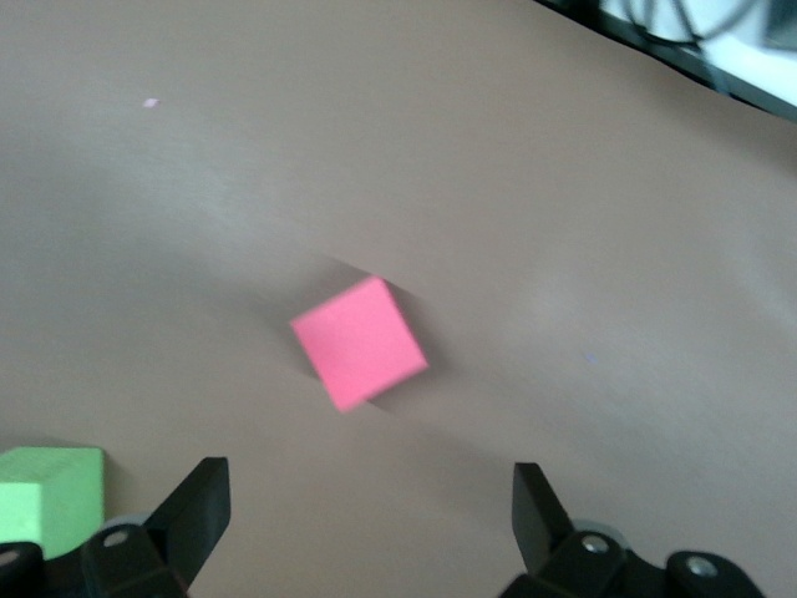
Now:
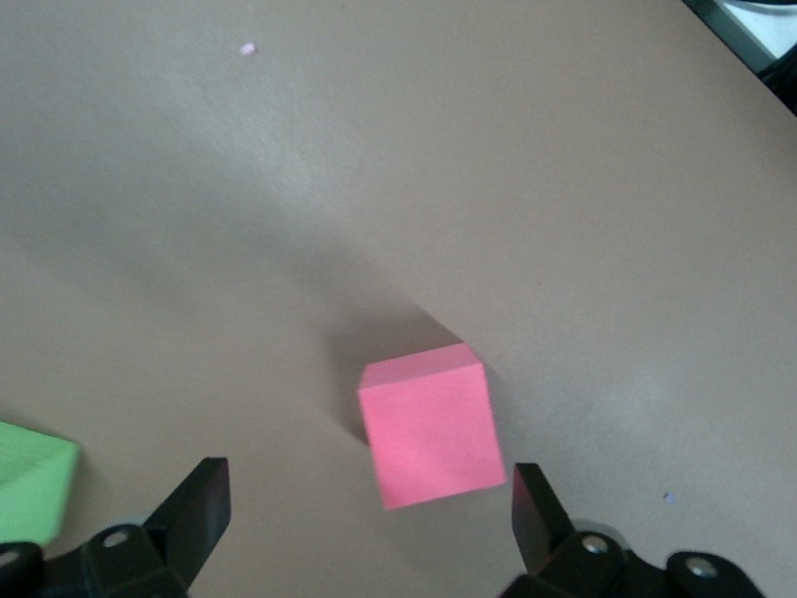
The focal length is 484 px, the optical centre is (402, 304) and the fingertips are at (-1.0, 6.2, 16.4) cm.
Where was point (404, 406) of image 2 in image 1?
[330, 326]
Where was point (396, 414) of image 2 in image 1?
[325, 332]
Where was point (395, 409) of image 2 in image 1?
[323, 329]
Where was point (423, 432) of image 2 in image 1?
[349, 341]
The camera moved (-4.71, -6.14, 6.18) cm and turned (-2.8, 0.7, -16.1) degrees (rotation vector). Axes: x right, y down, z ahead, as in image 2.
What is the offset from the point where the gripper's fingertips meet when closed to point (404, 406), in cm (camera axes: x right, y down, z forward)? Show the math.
Same point in image 1: (330, 326)
Lens distortion: small
Without the rotation = (330, 326) rotated by (2.8, -0.7, 16.1) degrees = (324, 281)
Disparity in y = 281 - 406 = -125 px
Pixels from centre = 281 - 304 = -23 px
Depth = (focal length * move down - pixels from centre * move ahead) / disparity = (484 * (-6.14) - (-23) * 6.18) / (-125) = (-2971.76 - (-142.14)) / (-125) = -2829.62 / (-125) = 22.6 cm
Right of the camera = (x - centre x) * depth / focal length = (404 - 402) * 22.6 / 484 = 0.1 cm
Down from the camera = (y - centre y) * depth / focal length = (406 - 304) * 22.6 / 484 = 4.8 cm
Offset = (right, down, depth) - fingertips = (0.1, 4.8, 22.6) - (-1.0, 6.2, 16.4) = (1.1, -1.4, 6.2) cm
Between the fingers? no
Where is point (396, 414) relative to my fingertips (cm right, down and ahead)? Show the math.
Same point in image 1: (325, 332)
Lens distortion: small
Without the rotation = (325, 332) rotated by (2.8, -0.7, 16.1) degrees = (318, 285)
Disparity in y = 285 - 414 = -129 px
Pixels from centre = 285 - 304 = -19 px
Depth = (focal length * move down - pixels from centre * move ahead) / disparity = (484 * (-6.14) - (-19) * 6.18) / (-129) = (-2971.76 - (-117.42)) / (-129) = -2854.34 / (-129) = 22.1 cm
Right of the camera = (x - centre x) * depth / focal length = (396 - 402) * 22.1 / 484 = -0.3 cm
Down from the camera = (y - centre y) * depth / focal length = (414 - 304) * 22.1 / 484 = 5.0 cm
Offset = (right, down, depth) - fingertips = (-0.3, 5.0, 22.1) - (-1.0, 6.2, 16.4) = (0.7, -1.2, 5.7) cm
Between the fingers? no
